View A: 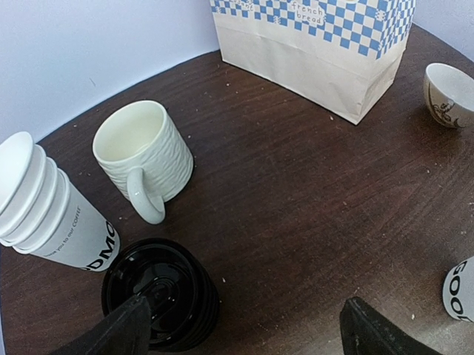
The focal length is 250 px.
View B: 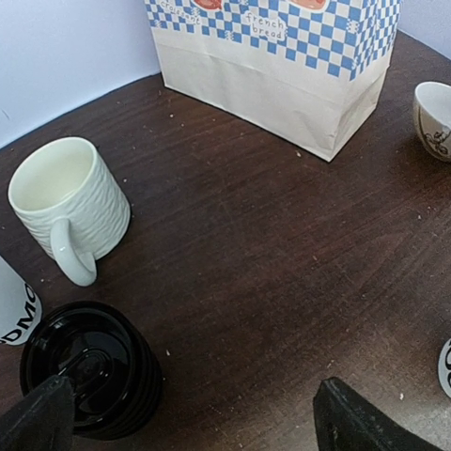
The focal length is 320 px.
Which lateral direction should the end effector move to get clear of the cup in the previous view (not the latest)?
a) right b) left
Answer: a
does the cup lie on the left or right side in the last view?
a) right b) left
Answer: b
